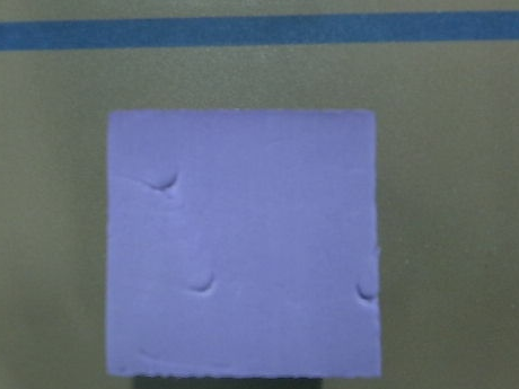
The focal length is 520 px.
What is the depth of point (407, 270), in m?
0.18
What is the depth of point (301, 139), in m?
0.12
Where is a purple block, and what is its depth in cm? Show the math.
Position in the image: (244, 245)
Opposite edges: (108, 244), (376, 244)
Size in pixels = 376 - 108 = 268 px
Physical size ≈ 6.0 cm
Depth = focal length · physical size / size in pixels = 520 · 6.0 / 268 = 11.6 cm
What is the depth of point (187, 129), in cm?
11.8
